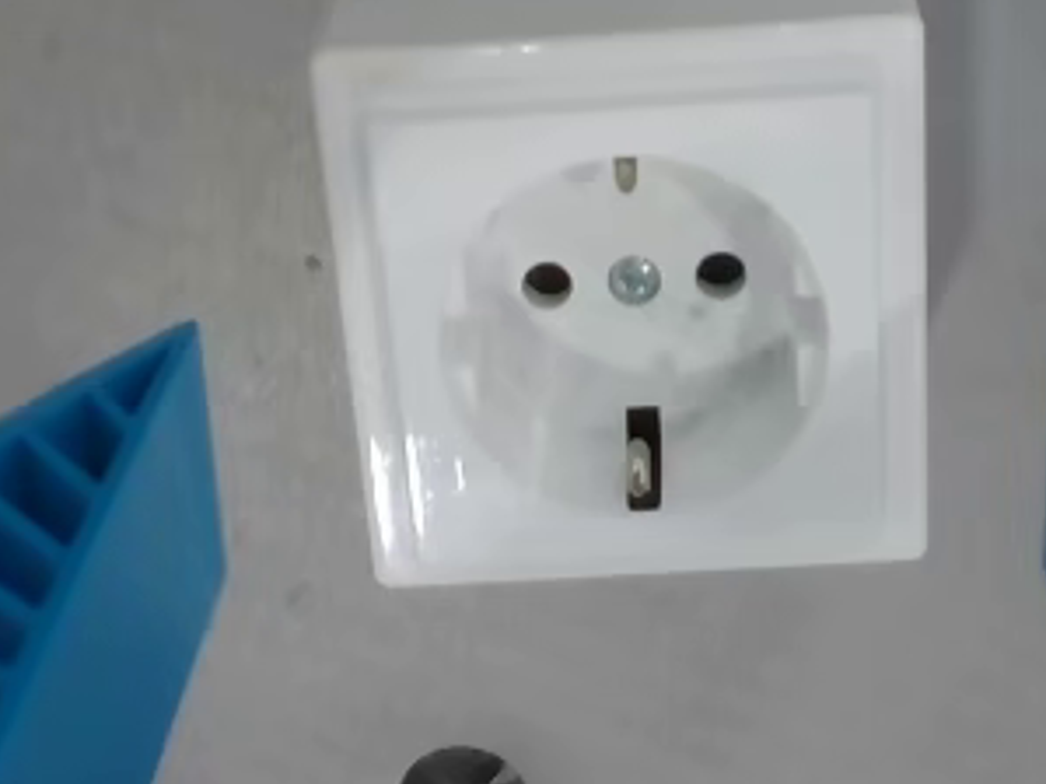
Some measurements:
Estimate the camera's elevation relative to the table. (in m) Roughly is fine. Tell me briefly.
The camera is at 0.25 metres.
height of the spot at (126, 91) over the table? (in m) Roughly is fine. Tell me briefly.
Its height is 0.00 metres.
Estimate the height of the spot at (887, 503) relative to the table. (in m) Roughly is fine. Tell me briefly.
It's 0.05 metres up.
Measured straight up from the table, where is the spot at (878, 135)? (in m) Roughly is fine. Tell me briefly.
It's 0.05 metres up.
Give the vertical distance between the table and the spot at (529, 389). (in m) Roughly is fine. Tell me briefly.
It's 0.04 metres up.
